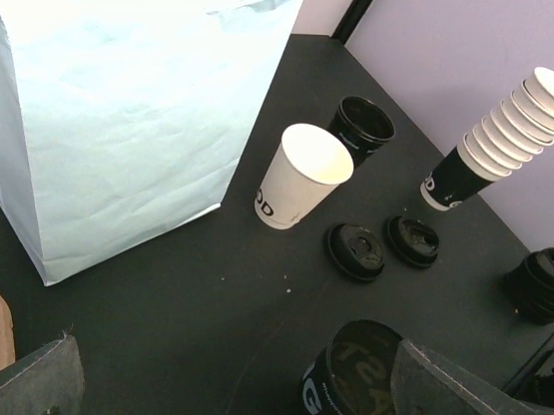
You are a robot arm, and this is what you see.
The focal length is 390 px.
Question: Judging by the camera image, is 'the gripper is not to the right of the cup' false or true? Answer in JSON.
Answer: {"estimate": "true"}

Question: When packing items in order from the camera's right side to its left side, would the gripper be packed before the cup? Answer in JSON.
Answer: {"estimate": "no"}

